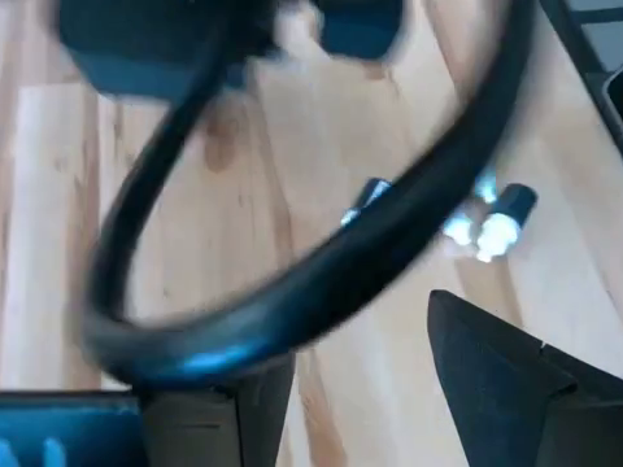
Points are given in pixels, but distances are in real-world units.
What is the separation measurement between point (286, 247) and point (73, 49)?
5.26 inches

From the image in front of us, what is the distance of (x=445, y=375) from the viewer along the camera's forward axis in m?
0.092

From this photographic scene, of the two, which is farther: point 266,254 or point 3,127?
point 3,127

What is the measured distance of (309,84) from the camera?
0.268 metres

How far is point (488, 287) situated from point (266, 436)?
18.1 cm

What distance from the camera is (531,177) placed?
0.819 ft

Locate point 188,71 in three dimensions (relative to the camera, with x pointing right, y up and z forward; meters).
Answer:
(-0.035, 0.046, 0.122)

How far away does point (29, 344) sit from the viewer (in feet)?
0.659

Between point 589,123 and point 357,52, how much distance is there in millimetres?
186

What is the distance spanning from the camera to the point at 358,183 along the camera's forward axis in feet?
0.794

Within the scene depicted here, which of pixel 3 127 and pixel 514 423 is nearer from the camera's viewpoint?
pixel 514 423

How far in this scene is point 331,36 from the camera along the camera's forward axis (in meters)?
0.175

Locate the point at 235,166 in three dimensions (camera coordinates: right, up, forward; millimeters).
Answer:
(-43, 38, 242)

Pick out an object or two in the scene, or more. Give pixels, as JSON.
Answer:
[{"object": "dark cable", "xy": [303, 271]}]

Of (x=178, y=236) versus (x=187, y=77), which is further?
(x=178, y=236)

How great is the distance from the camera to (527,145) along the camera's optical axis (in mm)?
259

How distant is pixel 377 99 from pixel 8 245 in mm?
221

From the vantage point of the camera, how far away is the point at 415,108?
265 mm
